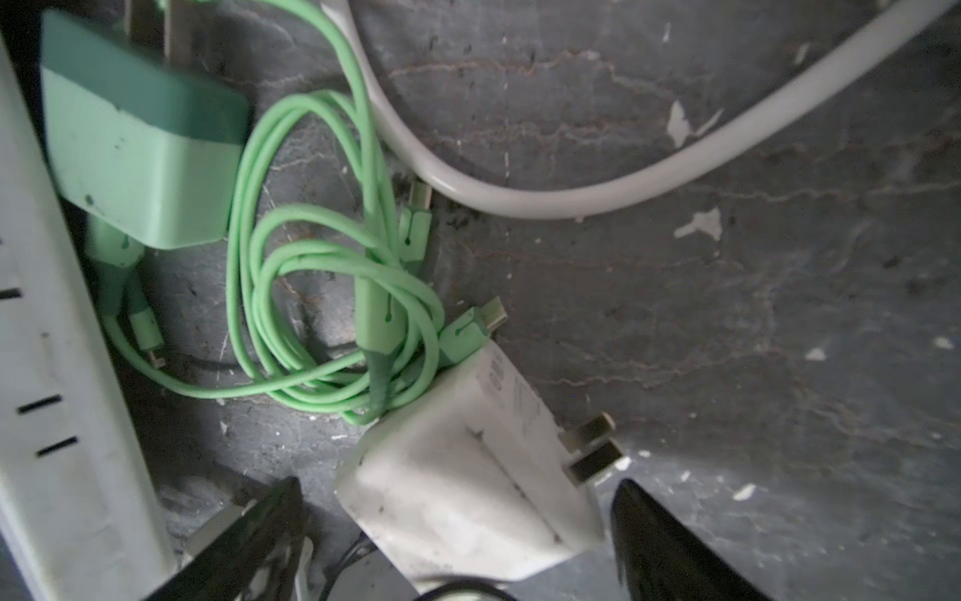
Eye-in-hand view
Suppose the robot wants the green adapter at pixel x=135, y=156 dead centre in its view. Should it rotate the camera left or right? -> Left.
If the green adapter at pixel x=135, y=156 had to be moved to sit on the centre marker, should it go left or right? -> Right.
